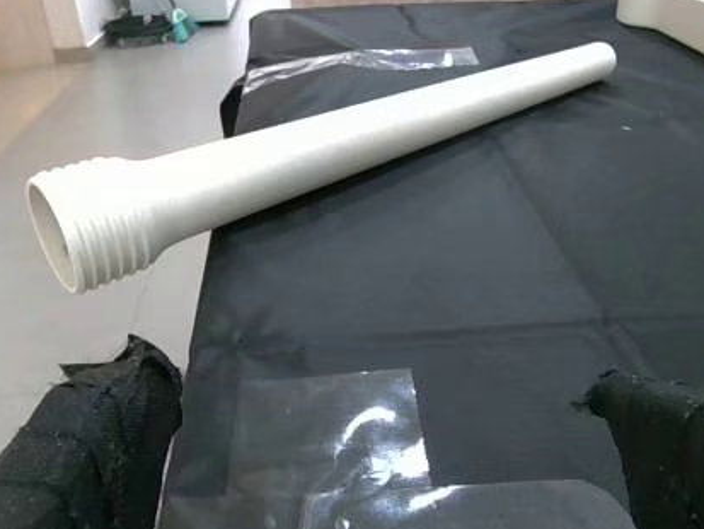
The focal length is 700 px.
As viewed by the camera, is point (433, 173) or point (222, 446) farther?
point (433, 173)

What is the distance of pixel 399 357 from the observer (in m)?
0.243

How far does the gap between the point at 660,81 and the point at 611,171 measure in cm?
18.0

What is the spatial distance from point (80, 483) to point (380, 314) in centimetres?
20.2

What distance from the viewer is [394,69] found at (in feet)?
1.756

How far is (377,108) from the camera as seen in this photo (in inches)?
14.98

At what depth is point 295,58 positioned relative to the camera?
57.7 centimetres

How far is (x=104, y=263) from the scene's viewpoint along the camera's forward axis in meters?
0.279

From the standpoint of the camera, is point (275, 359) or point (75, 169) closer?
point (275, 359)

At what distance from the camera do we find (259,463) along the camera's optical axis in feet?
0.664

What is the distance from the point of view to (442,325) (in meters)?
0.259

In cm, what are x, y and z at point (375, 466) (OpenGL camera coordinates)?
(0.7, -5.9, -20.0)

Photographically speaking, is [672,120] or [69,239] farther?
[672,120]

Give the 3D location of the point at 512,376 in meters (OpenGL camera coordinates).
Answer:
(0.054, -0.038, -0.233)

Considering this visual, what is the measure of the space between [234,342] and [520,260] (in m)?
0.128

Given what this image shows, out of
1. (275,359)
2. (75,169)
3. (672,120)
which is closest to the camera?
(275,359)

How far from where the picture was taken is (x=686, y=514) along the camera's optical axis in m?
0.078

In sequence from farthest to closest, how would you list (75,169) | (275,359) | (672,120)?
1. (672,120)
2. (75,169)
3. (275,359)

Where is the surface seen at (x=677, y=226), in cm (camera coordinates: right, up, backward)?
(15.0, 1.7, -32.0)

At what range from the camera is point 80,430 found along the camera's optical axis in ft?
0.237

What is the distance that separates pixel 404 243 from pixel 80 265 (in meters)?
0.137

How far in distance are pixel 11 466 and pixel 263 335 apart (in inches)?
7.47
